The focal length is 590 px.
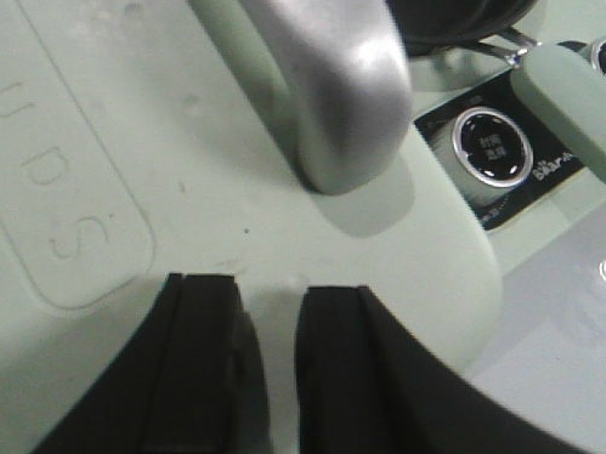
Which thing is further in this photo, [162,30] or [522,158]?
[522,158]

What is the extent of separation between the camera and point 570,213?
0.242 meters

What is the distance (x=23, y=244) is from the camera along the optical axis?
0.402 ft

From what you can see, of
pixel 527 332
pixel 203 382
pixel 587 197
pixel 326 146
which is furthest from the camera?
pixel 527 332

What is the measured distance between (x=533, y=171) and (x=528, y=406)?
0.359ft

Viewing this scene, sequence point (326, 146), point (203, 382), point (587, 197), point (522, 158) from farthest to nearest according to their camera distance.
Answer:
point (587, 197)
point (522, 158)
point (326, 146)
point (203, 382)

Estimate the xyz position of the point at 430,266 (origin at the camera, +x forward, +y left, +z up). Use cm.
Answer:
(13.5, -2.8, -0.9)

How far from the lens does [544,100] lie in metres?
0.213

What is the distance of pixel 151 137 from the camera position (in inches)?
5.10

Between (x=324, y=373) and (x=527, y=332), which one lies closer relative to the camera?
(x=324, y=373)

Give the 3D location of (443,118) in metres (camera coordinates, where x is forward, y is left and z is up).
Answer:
(0.232, -0.054, 0.042)

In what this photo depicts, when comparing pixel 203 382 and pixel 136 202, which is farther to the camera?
pixel 136 202

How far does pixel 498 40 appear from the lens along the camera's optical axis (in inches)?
9.79

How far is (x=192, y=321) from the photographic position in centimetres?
9.8

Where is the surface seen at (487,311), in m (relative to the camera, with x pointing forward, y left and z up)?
(0.137, -0.041, -0.019)

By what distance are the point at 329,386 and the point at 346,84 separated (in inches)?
2.02

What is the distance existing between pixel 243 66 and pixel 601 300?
0.250 metres

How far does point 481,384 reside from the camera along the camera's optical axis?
0.899 feet

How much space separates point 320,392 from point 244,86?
0.246 ft

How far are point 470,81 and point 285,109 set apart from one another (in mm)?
137

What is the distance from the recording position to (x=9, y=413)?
11.7cm

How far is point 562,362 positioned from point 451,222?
0.189 metres

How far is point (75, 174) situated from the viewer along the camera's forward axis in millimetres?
126
